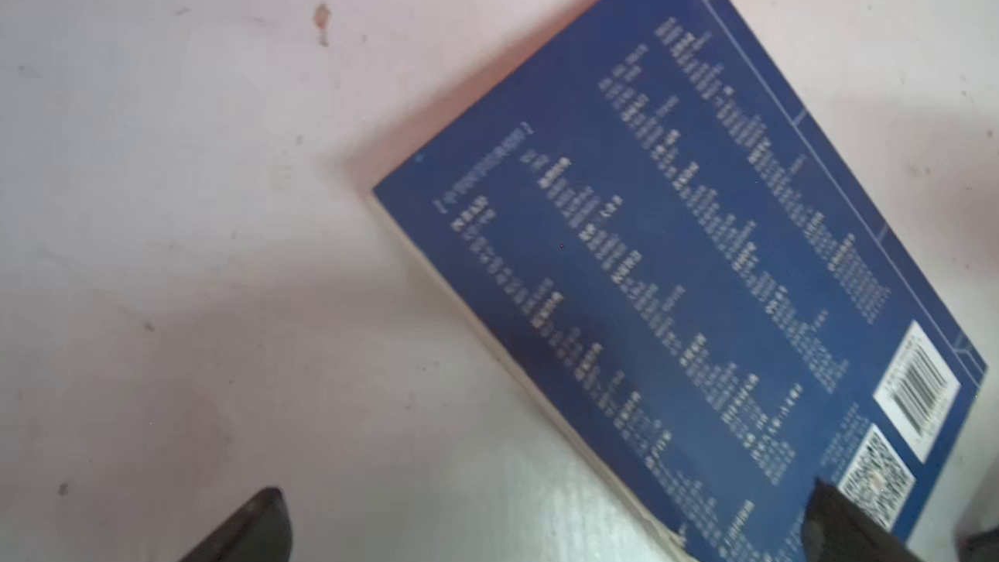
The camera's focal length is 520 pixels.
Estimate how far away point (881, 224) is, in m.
0.187
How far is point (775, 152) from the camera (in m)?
0.173
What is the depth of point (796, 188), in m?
0.175
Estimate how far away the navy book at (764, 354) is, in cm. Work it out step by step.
True span ≈ 18.8 cm
Endpoints: (523, 64), (910, 529)
Apparent span = √((910 − 523)² + (529 − 64)²) = 605 px
Depth = focal length × true span ÷ apparent span = 520 × 18.8 ÷ 605 = 16.2 cm
